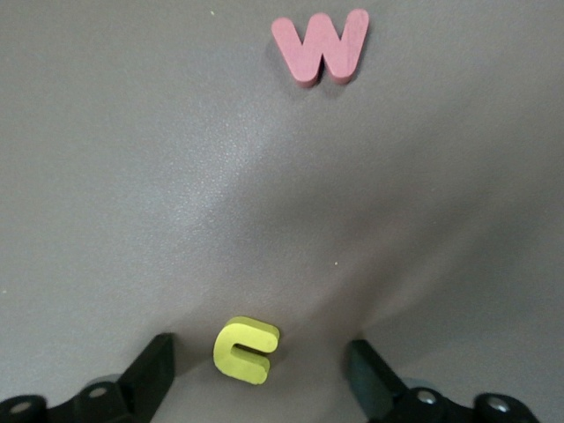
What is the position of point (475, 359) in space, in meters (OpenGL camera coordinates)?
(0.078, -0.059, -0.139)

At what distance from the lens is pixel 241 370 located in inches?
5.50

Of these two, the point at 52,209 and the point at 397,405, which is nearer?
the point at 397,405

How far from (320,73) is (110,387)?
134 mm

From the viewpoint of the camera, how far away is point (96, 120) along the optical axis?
14.3cm

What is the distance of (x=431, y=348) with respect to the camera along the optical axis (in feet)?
0.46

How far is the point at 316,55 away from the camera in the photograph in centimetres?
12.7

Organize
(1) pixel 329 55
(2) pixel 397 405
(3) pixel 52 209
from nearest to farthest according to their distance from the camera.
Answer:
1. (2) pixel 397 405
2. (1) pixel 329 55
3. (3) pixel 52 209

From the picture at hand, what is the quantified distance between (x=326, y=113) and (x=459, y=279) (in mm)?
86

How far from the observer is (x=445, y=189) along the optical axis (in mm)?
135

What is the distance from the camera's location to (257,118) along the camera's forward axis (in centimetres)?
13.8

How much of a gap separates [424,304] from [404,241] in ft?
0.09

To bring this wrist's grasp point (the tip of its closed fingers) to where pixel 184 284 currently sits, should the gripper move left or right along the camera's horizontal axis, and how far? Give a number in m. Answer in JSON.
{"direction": "left", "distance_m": 0.032}

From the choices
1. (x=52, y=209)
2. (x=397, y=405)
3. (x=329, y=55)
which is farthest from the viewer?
(x=52, y=209)

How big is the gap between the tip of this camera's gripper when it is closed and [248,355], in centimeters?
2.3

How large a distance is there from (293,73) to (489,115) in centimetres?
7.8

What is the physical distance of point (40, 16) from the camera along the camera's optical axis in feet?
0.46

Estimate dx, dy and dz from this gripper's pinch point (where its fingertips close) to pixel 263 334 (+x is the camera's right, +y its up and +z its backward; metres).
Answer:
(0.001, 0.014, 0.026)

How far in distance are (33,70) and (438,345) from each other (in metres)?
0.20

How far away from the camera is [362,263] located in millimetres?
139

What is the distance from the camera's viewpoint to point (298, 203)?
139 mm

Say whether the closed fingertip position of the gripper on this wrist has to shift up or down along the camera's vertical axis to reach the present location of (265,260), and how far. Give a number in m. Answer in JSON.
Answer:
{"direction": "up", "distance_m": 0.043}

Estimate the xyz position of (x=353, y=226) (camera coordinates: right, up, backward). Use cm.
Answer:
(2.8, -0.5, -13.8)

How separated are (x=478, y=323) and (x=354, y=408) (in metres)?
0.06

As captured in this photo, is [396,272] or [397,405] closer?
[397,405]

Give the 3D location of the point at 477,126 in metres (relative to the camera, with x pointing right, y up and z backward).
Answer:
(0.075, 0.035, -0.132)

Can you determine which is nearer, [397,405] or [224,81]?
[397,405]
